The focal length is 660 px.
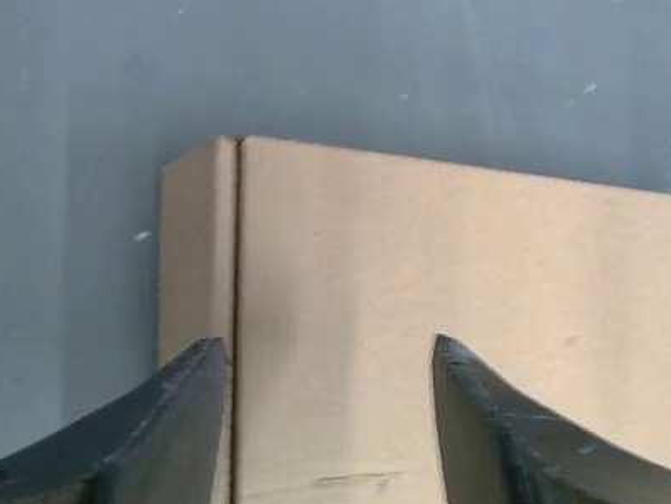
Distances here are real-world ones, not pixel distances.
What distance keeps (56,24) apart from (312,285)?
11.8cm

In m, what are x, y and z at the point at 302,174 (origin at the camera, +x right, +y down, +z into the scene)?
(-0.009, -0.021, 0.179)

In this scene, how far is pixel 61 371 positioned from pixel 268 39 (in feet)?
0.449

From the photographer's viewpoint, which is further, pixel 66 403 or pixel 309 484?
pixel 66 403

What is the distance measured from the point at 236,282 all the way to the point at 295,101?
102 millimetres

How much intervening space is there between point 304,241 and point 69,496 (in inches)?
4.68

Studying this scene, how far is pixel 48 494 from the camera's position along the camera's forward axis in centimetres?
6.2

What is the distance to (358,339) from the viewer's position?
18.5 cm

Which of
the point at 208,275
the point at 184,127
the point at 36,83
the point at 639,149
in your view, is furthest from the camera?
the point at 639,149

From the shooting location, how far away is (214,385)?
0.136 m

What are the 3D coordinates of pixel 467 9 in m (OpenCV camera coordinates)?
(0.058, -0.107, 0.294)

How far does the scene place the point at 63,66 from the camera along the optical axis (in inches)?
8.12

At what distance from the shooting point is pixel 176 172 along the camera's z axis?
8.03 inches

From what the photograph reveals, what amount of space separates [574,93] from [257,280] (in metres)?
0.226

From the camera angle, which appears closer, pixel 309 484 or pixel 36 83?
pixel 309 484

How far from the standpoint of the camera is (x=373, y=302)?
0.617ft

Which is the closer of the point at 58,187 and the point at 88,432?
the point at 88,432

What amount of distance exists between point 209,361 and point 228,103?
0.126m

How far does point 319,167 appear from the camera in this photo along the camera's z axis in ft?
0.594

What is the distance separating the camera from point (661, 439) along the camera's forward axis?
0.826 feet

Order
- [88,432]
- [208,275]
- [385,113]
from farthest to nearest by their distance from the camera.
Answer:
[385,113] > [208,275] > [88,432]

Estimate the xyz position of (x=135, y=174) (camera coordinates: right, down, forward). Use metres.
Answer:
(-0.066, -0.026, 0.217)

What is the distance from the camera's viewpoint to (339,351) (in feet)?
0.596
